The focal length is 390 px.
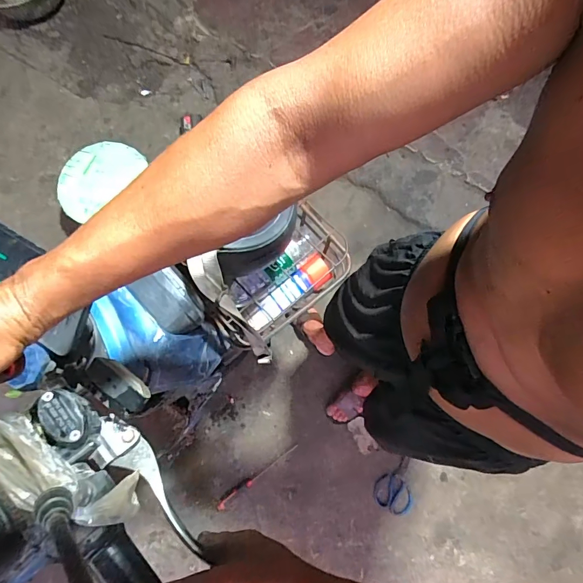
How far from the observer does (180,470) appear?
127.4 cm

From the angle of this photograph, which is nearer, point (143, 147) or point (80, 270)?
point (80, 270)

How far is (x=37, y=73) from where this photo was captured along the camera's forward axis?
146.9cm

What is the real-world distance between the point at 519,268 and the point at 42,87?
5.782 feet

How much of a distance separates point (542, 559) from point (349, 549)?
61.4cm

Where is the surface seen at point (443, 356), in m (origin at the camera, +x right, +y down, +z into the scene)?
(0.148, 0.063, 0.377)

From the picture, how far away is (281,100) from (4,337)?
0.228 m

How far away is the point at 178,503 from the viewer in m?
1.252

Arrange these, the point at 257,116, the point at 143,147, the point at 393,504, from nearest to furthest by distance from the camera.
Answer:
the point at 257,116
the point at 393,504
the point at 143,147

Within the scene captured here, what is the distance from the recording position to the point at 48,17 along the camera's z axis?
1.521 m

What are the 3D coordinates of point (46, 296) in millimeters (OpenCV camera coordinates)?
(-162, 3, 257)

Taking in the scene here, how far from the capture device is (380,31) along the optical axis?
0.695ft

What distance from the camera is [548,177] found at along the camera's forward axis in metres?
0.235

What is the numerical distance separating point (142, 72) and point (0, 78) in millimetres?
527

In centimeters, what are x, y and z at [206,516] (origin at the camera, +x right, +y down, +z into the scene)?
(-27.1, 71.6, 124.1)

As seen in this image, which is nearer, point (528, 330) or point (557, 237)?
point (557, 237)

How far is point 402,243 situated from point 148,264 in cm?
41.5

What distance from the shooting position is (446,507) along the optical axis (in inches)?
48.39

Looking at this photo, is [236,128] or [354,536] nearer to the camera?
[236,128]

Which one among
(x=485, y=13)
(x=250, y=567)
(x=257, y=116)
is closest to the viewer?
(x=485, y=13)

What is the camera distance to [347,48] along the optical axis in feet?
0.731

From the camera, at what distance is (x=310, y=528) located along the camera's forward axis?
4.096ft

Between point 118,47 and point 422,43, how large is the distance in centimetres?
171.0
